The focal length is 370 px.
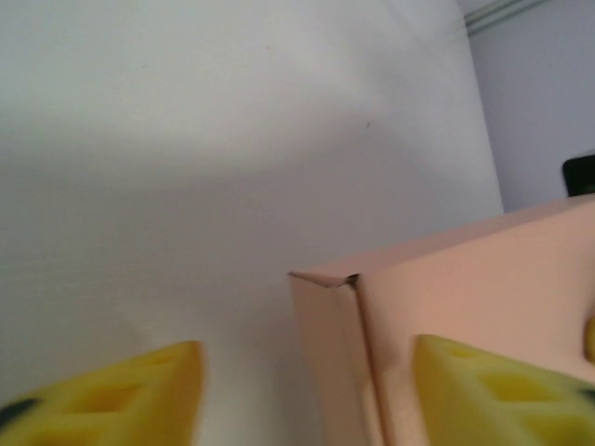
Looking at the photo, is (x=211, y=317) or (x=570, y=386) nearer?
(x=570, y=386)

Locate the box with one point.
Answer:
[446, 307]

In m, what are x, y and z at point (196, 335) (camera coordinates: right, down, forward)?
(-0.032, 0.037, 0.119)

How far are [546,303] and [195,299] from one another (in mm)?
126

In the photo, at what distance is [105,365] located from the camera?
0.314 feet

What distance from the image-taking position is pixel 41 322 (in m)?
0.09

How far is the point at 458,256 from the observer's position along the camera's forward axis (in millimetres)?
118

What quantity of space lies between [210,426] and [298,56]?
0.18 metres

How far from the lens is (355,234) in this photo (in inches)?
8.53

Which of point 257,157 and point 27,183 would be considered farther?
point 257,157

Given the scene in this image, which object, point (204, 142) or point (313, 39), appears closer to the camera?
point (204, 142)

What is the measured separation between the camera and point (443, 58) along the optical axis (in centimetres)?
51.1

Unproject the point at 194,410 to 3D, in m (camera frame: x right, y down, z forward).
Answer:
(-0.025, 0.047, 0.090)

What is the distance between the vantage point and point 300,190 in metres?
0.18

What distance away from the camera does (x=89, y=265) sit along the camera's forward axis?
0.10 meters

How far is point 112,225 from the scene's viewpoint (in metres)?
0.10

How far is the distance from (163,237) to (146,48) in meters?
0.07

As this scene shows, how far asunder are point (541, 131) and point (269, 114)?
0.69m
